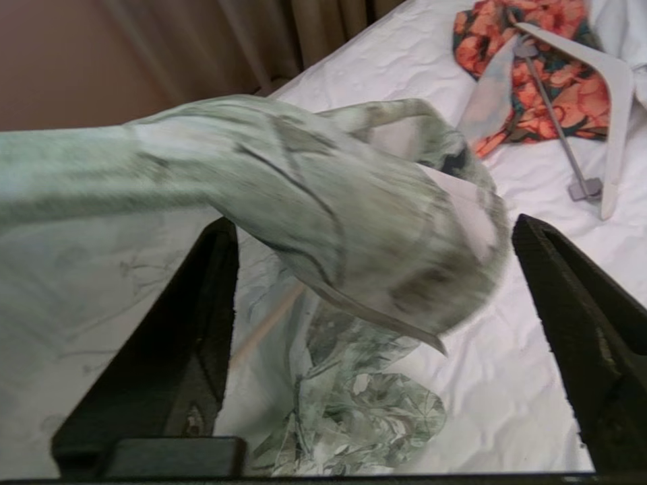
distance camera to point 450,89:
87.8 cm
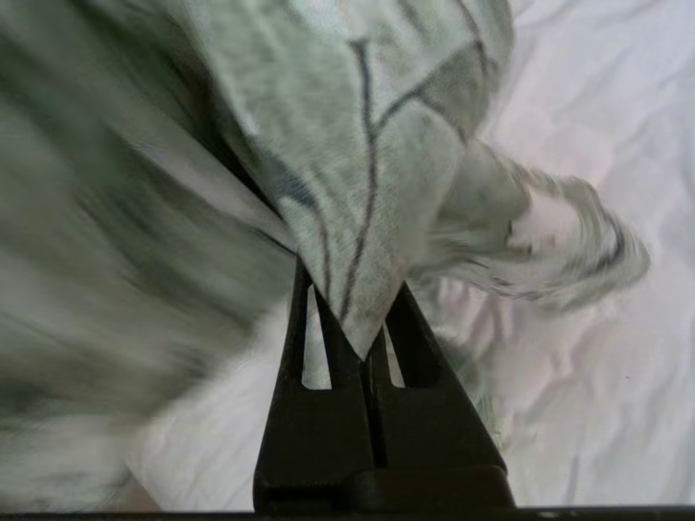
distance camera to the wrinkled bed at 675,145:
44.6 cm
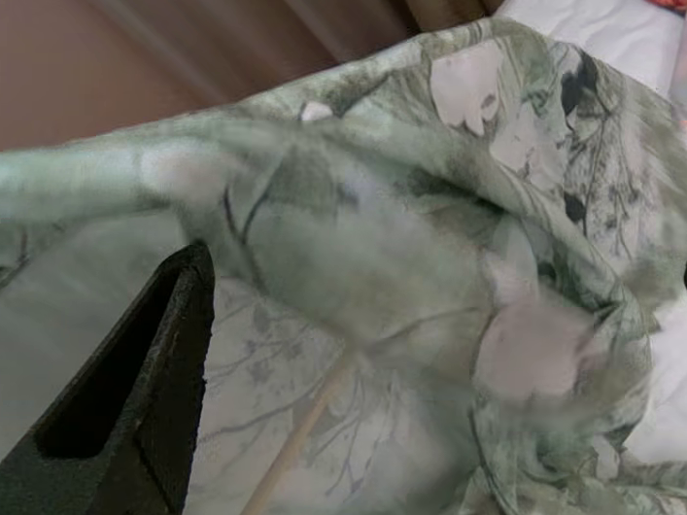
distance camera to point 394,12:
183.0 cm
